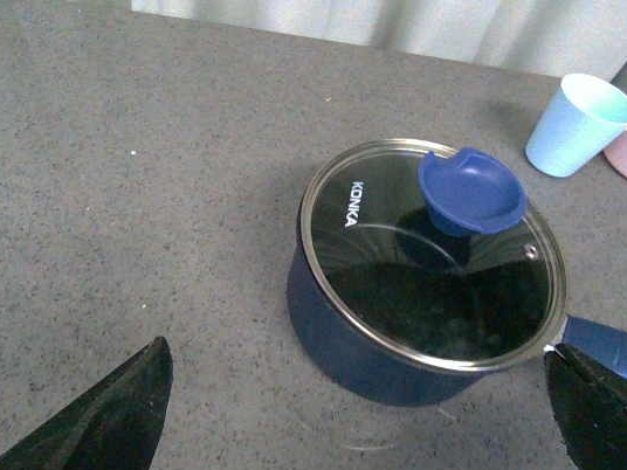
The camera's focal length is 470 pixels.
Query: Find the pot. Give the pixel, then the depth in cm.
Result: [406, 347], 23.8 cm
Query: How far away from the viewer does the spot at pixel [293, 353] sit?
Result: 31.3 cm
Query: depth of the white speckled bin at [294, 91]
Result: Not in this picture
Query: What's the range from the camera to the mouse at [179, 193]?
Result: Mouse not visible
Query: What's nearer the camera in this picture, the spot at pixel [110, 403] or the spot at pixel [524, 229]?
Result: The spot at pixel [110, 403]
